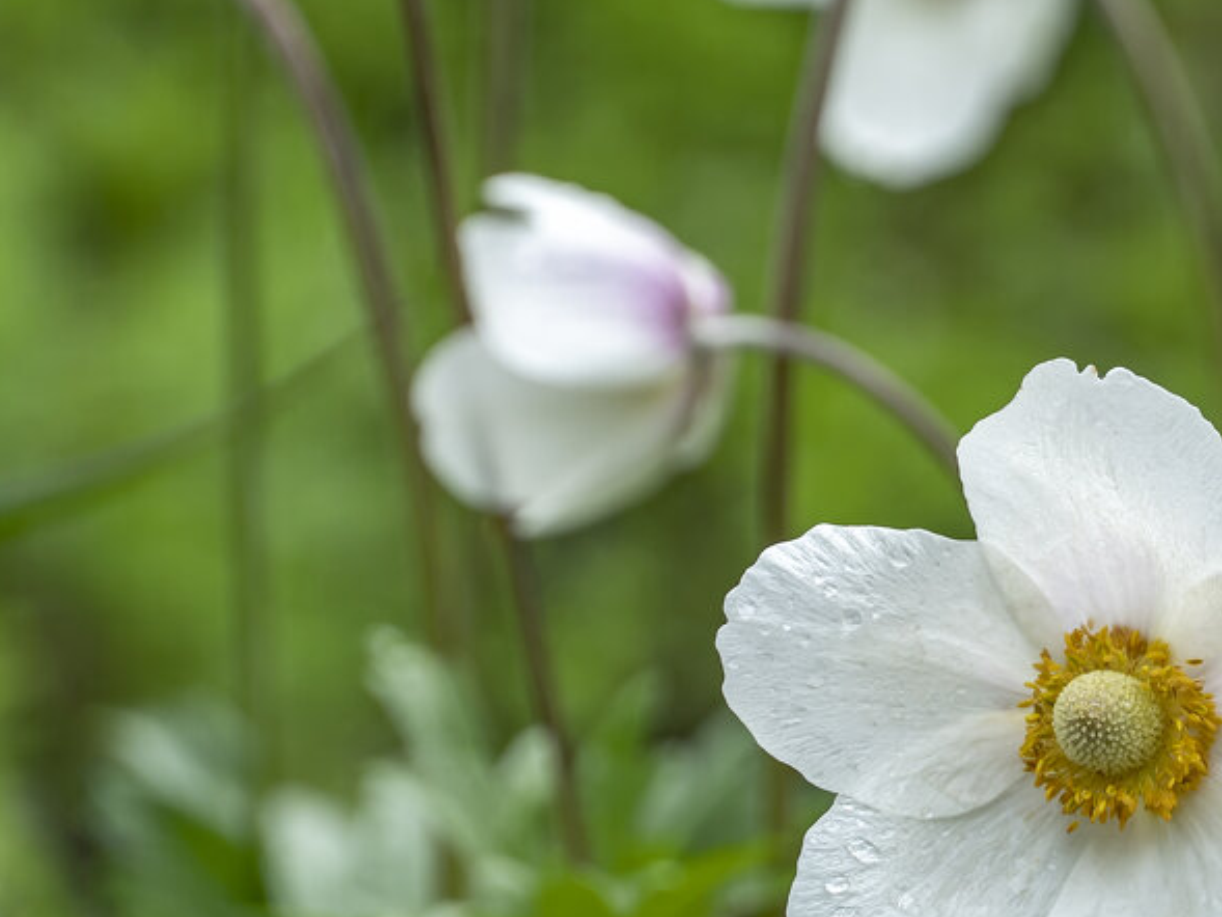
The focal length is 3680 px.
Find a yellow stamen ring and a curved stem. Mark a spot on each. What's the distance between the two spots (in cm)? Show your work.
Yellow stamen ring: pixel (1115, 725), depth ~ 29.6 cm
Curved stem: pixel (335, 152), depth ~ 39.6 cm
Difference across the image ~ 10.2 cm
Depth difference = 39.6 - 29.6 = 10.0 cm
Total distance = sqrt(difference across the image**2 + depth difference**2) = sqrt(10.2**2 + 10.0**2) = 14.3 cm
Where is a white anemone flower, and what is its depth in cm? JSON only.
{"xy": [1071, 749], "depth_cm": 29.8}
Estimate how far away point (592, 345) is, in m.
0.375
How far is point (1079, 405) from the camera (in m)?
0.288
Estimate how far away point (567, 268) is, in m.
0.373
